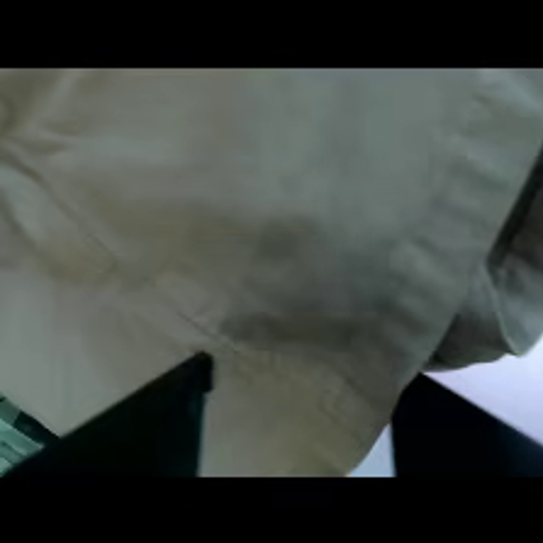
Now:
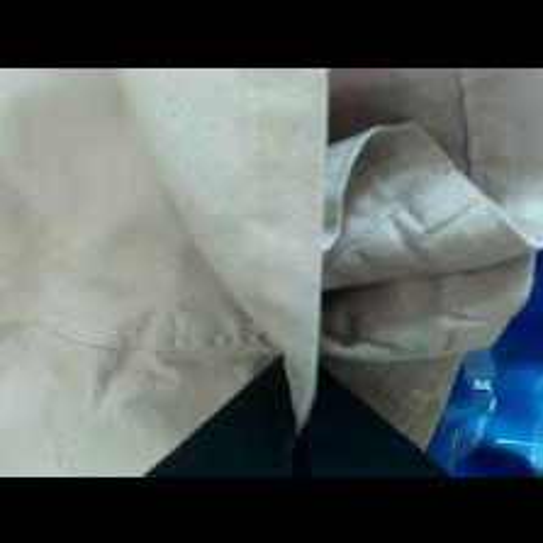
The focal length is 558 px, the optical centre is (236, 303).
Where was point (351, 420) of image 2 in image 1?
on the gripper
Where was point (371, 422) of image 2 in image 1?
on the gripper
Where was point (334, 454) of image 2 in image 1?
on the gripper
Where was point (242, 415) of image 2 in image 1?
on the gripper
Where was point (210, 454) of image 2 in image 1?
on the gripper
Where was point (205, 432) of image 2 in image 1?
on the gripper
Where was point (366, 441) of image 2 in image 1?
on the gripper
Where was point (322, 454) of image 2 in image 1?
on the gripper
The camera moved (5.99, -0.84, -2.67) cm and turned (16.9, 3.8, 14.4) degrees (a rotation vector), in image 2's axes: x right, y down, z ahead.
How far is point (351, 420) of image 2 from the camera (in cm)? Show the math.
Match in image 1: it moves with the camera, so can't triangulate
Estimated depth ≈ 11.9 cm
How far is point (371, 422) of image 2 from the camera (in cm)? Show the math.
Match in image 1: it moves with the camera, so can't triangulate
Estimated depth ≈ 11.8 cm
